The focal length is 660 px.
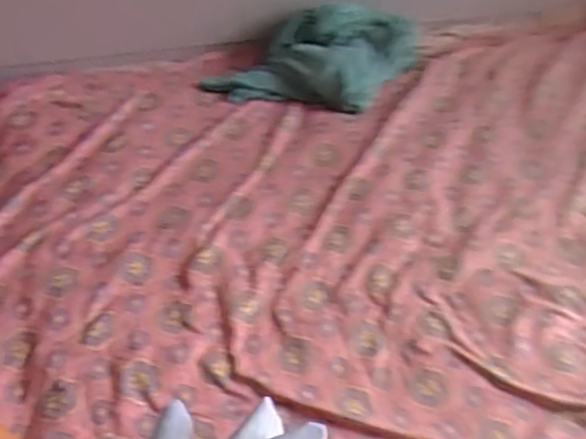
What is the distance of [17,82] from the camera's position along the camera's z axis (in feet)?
3.801

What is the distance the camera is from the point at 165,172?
1.016 m

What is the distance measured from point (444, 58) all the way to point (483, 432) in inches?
27.49

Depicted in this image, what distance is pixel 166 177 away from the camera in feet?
3.304

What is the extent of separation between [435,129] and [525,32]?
0.317 metres

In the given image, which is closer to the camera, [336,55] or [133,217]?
[133,217]

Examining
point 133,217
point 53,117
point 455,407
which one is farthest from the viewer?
point 53,117

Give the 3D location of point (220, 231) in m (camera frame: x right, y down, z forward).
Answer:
(-0.105, 0.017, 0.945)

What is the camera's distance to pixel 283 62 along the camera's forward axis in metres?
1.126

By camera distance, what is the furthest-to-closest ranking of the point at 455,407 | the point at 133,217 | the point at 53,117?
the point at 53,117 > the point at 133,217 > the point at 455,407

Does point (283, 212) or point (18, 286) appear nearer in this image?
point (18, 286)

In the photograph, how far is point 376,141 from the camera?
3.515ft

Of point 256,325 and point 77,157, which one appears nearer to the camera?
point 256,325

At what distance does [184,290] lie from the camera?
890 millimetres

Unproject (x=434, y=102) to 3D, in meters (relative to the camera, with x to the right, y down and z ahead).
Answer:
(0.241, -0.198, 1.155)

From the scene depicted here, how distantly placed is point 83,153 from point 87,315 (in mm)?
294

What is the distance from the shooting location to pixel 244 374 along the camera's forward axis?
0.817m

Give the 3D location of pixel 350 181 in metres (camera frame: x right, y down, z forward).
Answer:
(0.088, -0.057, 1.021)

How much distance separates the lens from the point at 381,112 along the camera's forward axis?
1.116m

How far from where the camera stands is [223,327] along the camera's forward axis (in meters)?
0.861

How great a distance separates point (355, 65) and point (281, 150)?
212mm

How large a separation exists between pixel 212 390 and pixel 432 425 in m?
0.271

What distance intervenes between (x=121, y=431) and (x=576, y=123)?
0.857 m
